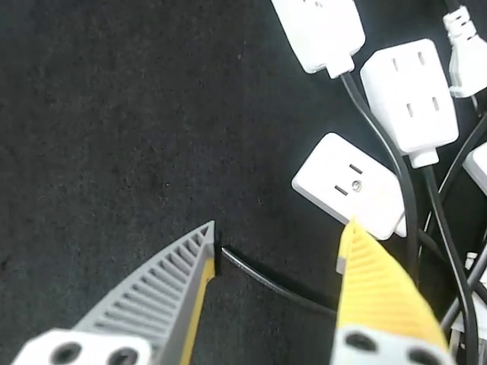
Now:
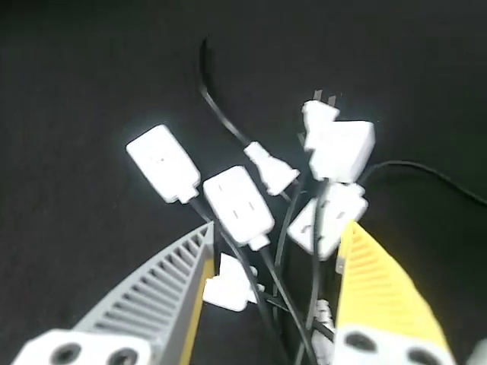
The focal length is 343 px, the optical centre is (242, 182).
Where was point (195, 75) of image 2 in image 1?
out of view
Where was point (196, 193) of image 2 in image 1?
[352, 66]
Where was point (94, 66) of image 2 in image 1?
out of view
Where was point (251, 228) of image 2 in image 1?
[425, 135]
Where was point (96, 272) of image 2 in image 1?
[202, 140]
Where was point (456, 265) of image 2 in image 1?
out of view
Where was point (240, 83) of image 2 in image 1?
out of view
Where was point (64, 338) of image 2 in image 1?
on the gripper
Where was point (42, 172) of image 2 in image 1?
out of view
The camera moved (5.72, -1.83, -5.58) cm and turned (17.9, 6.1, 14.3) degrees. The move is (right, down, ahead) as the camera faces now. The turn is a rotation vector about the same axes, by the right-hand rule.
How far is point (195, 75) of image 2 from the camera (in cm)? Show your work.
Same point in image 1: out of view, so can't triangulate
Depth ≈ 27.4 cm
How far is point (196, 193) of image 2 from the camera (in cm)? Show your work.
Same point in image 1: (352, 66)
Lens distortion: small
With the camera's turn undone = (352, 66) rotated by (-17.9, -6.1, -14.3) degrees = (291, 161)
Parallax in x = 291 - 196 = 95 px
Pixels from centre = 291 - 242 = 49 px
Depth = (focal length · move right - pixels from centre · move ahead) / parallax = (343 · 5.72 - 49 · (-5.58)) / 95 = (1961.96 - (-273.42)) / 95 = 2235.38 / 95 = 23.5 cm
